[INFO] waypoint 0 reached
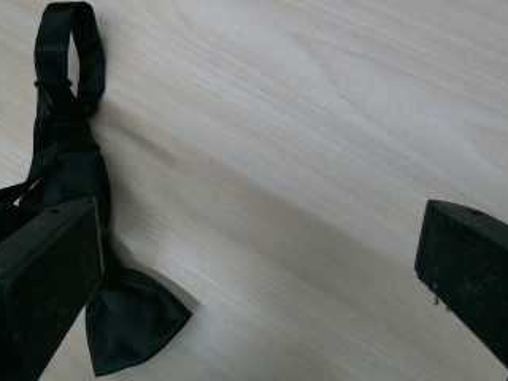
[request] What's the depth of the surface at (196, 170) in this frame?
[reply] 0.165 m.
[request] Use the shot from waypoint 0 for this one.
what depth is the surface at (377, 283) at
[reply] 0.153 m.
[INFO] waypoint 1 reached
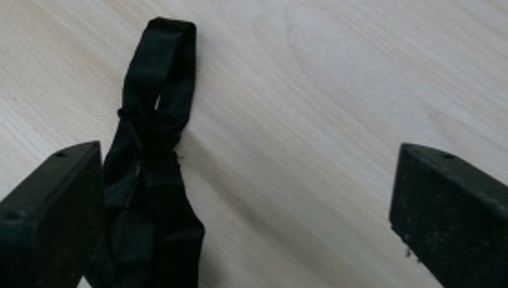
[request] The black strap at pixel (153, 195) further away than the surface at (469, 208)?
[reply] Yes.
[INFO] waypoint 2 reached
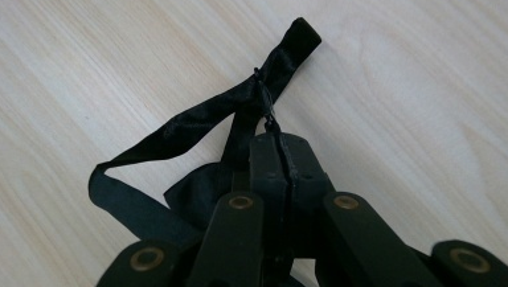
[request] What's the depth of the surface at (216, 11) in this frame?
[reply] 0.160 m.
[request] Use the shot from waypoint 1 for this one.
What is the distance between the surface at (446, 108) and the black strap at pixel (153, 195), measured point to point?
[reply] 0.122 m.
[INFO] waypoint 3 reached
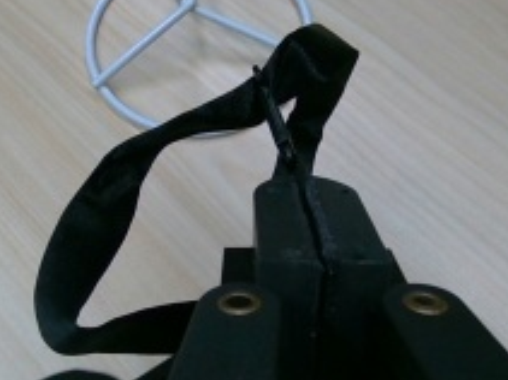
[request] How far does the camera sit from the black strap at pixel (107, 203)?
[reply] 0.155 m.
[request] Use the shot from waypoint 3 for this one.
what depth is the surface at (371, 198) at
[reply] 0.279 m.
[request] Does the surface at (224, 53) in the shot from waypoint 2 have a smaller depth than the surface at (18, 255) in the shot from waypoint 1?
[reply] No.
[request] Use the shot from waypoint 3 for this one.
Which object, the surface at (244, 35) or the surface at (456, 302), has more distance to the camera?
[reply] The surface at (244, 35).
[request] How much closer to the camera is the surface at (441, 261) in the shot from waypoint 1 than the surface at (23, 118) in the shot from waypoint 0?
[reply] 0.091 m.
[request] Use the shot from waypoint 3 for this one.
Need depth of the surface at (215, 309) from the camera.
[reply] 0.072 m.
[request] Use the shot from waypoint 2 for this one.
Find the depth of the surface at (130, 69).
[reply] 0.162 m.
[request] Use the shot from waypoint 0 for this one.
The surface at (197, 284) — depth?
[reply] 0.160 m.
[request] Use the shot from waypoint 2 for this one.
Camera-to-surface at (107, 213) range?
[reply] 0.161 m.
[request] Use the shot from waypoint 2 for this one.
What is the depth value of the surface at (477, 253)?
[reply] 0.058 m.
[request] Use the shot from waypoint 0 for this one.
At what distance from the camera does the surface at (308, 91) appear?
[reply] 0.163 m.
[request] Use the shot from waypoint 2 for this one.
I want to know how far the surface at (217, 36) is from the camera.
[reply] 0.159 m.
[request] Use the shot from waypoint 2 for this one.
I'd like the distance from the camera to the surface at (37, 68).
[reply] 0.167 m.
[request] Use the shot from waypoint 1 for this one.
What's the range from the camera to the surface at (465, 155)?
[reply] 0.167 m.
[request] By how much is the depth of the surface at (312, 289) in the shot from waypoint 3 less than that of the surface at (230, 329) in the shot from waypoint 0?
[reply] 0.076 m.
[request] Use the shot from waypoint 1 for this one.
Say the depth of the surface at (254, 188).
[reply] 0.167 m.
